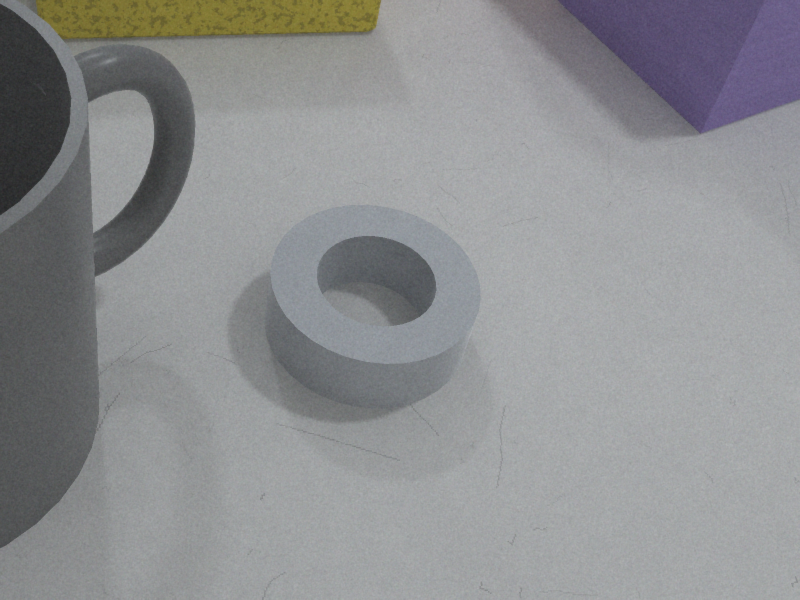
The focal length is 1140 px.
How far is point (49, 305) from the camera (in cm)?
21.6
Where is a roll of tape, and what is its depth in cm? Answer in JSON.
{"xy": [351, 346], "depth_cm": 28.4}
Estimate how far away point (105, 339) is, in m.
0.296
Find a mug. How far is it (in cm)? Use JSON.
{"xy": [62, 245], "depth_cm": 21.1}
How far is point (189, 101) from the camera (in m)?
0.266
